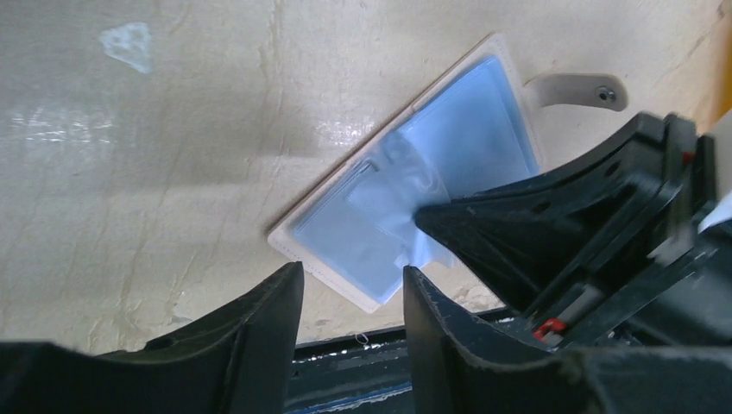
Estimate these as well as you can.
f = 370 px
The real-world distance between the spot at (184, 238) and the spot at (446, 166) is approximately 15 cm.
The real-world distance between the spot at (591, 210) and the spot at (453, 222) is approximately 7 cm.
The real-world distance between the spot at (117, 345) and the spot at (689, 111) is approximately 42 cm.
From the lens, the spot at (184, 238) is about 18 cm away.
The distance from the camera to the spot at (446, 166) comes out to 22 cm.
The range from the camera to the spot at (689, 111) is 29 cm.
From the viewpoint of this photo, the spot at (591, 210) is 15 cm away.
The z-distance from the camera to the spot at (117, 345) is 20 cm.
